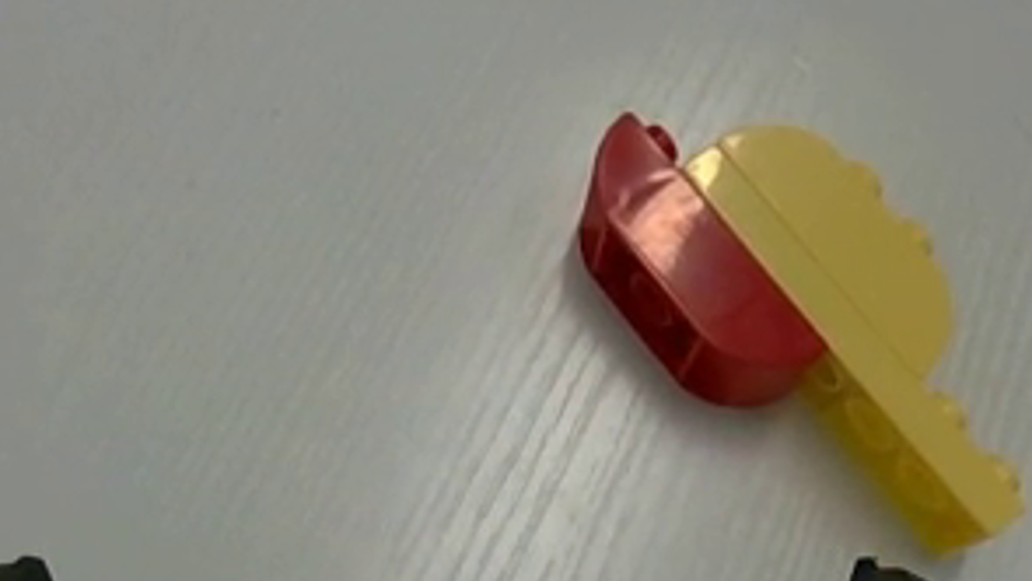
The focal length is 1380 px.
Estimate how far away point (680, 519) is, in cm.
28.8
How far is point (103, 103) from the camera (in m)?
0.306
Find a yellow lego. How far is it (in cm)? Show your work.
Location: (855, 267)
Edge pixels: (766, 128), (983, 536)
Apparent size = sqrt((983 - 766)**2 + (536 - 128)**2) = 462 px
True size ~ 9.1 cm
Depth = focal length * true size / apparent size = 1380 * 9.1 / 462 = 27.2 cm
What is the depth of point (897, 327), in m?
0.268
